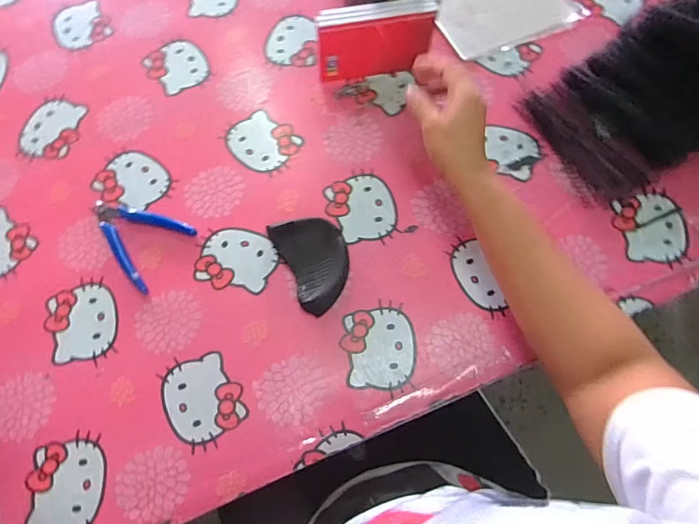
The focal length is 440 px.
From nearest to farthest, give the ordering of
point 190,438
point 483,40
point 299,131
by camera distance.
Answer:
point 190,438 < point 299,131 < point 483,40

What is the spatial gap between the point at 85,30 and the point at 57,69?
69 millimetres

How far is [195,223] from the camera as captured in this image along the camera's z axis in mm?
472

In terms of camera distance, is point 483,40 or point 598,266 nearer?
point 598,266

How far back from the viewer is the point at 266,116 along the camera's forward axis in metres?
0.519

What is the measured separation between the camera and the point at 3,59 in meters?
0.533

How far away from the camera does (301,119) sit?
0.519 metres

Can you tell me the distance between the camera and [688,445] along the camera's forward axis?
289mm

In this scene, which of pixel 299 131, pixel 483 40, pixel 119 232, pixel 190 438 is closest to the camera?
pixel 190 438

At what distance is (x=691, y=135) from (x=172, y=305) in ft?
1.950

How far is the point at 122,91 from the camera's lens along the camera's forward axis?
52.4 centimetres

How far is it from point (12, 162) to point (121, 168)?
133 mm

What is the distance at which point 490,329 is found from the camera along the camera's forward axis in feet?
1.491

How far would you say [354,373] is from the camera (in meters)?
0.433

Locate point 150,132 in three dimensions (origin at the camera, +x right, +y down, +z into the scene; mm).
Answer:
(-241, -156, 508)

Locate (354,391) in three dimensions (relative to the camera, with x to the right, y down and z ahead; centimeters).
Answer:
(0.4, 12.6, 42.8)

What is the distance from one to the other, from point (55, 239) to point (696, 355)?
62.51 inches

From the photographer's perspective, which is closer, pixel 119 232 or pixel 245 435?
pixel 245 435

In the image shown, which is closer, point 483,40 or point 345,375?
point 345,375

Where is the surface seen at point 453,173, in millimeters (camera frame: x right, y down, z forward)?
(95, -83, 419)

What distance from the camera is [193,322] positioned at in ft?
1.445

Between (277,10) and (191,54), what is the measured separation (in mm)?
129

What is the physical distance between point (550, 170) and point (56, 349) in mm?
563
